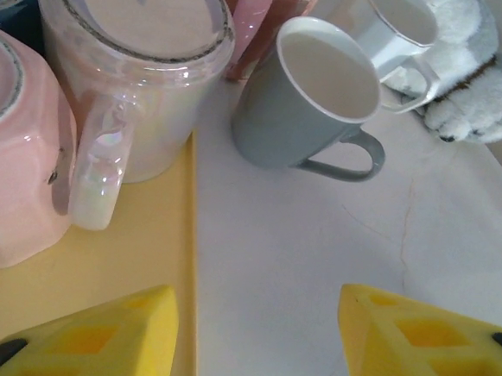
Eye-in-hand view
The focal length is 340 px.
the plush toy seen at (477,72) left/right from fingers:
Right 240mm
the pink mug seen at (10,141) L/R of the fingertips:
Left
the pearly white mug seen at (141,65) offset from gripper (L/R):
Left 46mm
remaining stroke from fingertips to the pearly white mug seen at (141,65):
70mm
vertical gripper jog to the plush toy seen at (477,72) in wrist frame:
Up 15mm
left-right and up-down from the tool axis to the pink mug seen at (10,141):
Left 81mm, up 34mm
